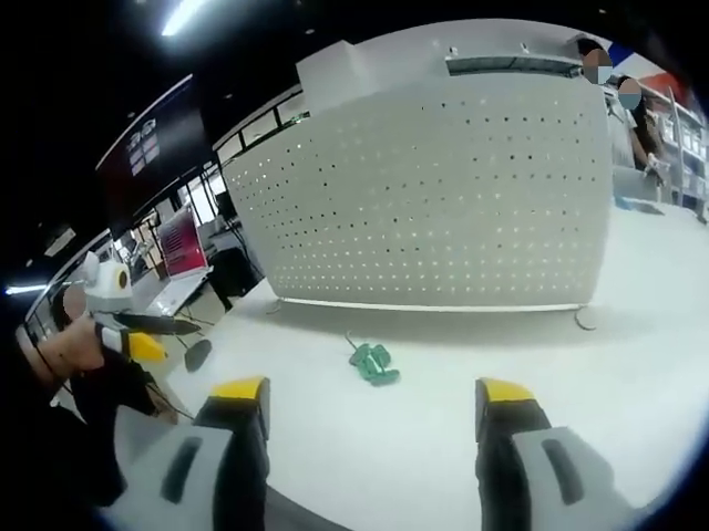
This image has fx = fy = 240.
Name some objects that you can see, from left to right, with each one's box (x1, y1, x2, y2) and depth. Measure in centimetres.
laptop: [145, 205, 212, 316]; 69.1 cm
white perforated board: [225, 73, 612, 309]; 27.3 cm
green plastic object: [349, 343, 400, 386]; 34.7 cm

